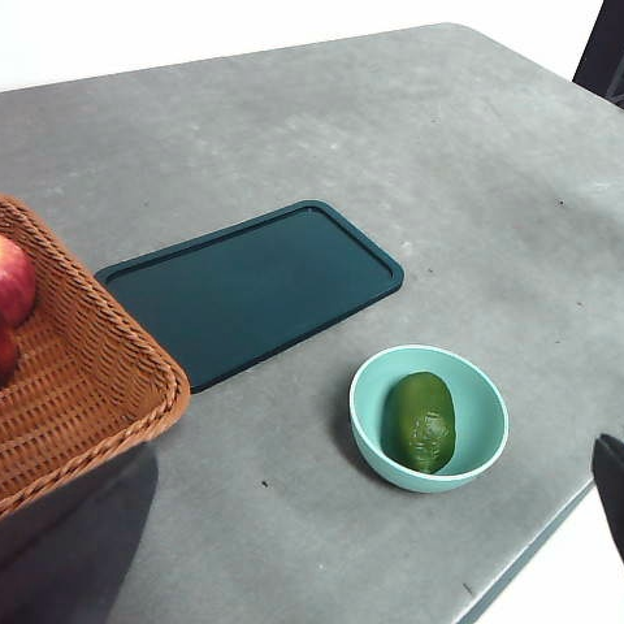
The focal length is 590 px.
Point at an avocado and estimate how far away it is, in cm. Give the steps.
Location: (420, 421)
Opposite edges: (384, 423), (454, 423)
Apparent size = 454 - 384 = 70 px
Actual size ≈ 5.7 cm
Depth = focal length · actual size / apparent size = 590 · 5.7 / 70 = 48.0 cm
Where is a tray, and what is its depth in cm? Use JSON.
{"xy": [252, 290], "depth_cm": 56.8}
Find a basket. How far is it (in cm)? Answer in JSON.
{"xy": [63, 391], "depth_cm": 44.6}
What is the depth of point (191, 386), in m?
0.472
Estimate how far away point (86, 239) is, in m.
0.582
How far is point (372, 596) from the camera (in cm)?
39.1
